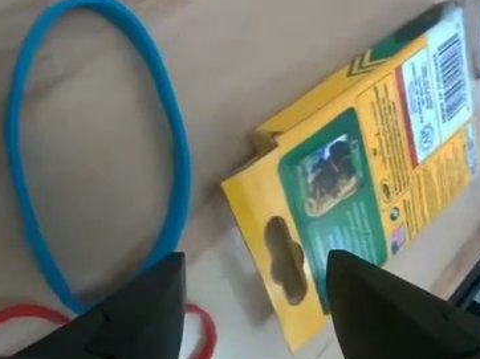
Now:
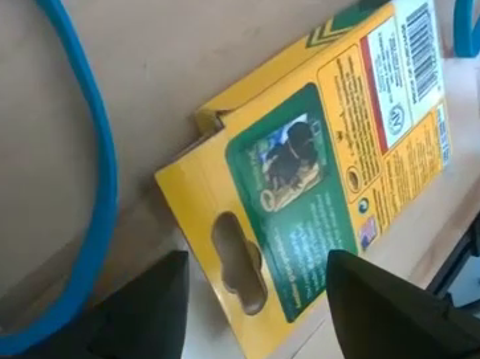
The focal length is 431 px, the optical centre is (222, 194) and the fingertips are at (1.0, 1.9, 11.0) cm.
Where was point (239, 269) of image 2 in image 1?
[284, 265]
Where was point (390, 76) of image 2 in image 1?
[421, 99]
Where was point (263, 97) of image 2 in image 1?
[310, 120]
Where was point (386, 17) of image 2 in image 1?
[419, 48]
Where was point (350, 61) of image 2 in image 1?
[386, 88]
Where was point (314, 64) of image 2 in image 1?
[354, 91]
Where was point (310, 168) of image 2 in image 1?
[348, 180]
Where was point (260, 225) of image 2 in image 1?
[304, 228]
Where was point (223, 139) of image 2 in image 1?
[276, 156]
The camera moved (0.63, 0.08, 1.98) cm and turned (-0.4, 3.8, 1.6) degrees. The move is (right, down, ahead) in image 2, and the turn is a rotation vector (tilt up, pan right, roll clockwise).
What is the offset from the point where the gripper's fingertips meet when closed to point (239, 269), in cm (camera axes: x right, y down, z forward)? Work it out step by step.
Match in image 1: (284, 265)
Lens distortion: small
Without the rotation = (284, 265) rotated by (0.4, -3.8, -1.6) degrees = (257, 260)
Parallax in x = 257 - 239 = 18 px
Pixels from centre = 257 - 222 = 35 px
Depth = (focal length * move right - pixels from centre * move ahead) / parallax = (431 * 0.63 - 35 * 1.98) / 18 = (271.53 - 69.3) / 18 = 202.23 / 18 = 11.2 cm
Right of the camera = (x - centre x) * depth / focal length = (239 - 222) * 11.2 / 431 = 0.4 cm
Down from the camera = (y - centre y) * depth / focal length = (269 - 194) * 11.2 / 431 = 1.9 cm
Offset = (right, down, depth) - fingertips = (0.4, 1.9, 11.2) - (1.0, 1.9, 11.0) = (-0.6, 0.0, 0.2) cm
Is that point where the fingertips would close? yes
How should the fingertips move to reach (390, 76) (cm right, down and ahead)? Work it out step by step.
Match in image 1: (421, 99)
Lens distortion: small
Without the rotation = (421, 99) rotated by (0.4, -3.8, -1.6) degrees = (385, 94)
Parallax in y = 94 - 76 = 18 px
Pixels from centre = 94 - 194 = -100 px
Depth = (focal length * move down - pixels from centre * move ahead) / parallax = (431 * 0.08 - (-100) * 1.98) / 18 = (34.48 - (-198)) / 18 = 232.48 / 18 = 12.9 cm
Right of the camera = (x - centre x) * depth / focal length = (390 - 222) * 12.9 / 431 = 5.0 cm
Down from the camera = (y - centre y) * depth / focal length = (76 - 194) * 12.9 / 431 = -3.5 cm
Offset = (right, down, depth) - fingertips = (5.0, -3.5, 12.9) - (1.0, 1.9, 11.0) = (4.0, -5.4, 1.9) cm
Is that point where the fingertips would close? no
